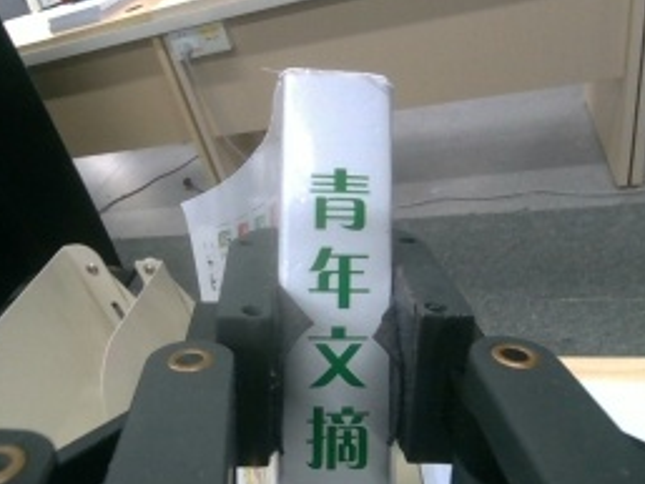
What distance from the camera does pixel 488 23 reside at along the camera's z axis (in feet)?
4.395

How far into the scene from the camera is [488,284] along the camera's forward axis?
139.3 centimetres

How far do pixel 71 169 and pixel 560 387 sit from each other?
1.458 m

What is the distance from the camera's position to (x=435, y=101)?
4.884 ft

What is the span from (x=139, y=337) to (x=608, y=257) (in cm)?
132.0

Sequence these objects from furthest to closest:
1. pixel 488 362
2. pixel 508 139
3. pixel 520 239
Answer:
pixel 508 139, pixel 520 239, pixel 488 362

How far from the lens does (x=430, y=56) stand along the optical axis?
1.408m

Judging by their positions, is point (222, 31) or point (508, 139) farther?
point (508, 139)

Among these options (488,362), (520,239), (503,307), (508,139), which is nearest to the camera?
(488,362)

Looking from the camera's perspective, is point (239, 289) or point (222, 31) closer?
point (239, 289)

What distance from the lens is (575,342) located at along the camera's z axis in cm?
120.7

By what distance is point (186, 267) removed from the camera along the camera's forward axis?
1.693 m

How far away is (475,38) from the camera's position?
136.7cm

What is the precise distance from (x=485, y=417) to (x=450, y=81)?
147.8 centimetres

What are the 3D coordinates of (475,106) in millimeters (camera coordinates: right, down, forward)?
(572, -512, 2109)

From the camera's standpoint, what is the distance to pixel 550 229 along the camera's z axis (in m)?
1.494

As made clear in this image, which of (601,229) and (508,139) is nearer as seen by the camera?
(601,229)

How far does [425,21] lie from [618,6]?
42.3cm

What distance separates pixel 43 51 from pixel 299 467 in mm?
1750

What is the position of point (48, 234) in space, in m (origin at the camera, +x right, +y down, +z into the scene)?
(-0.760, -0.021, 1.450)

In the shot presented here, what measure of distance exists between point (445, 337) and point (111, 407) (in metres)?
0.265

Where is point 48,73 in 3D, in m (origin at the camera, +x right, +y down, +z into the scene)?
(-0.831, -0.512, 1.578)

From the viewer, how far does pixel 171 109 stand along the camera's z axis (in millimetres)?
1607
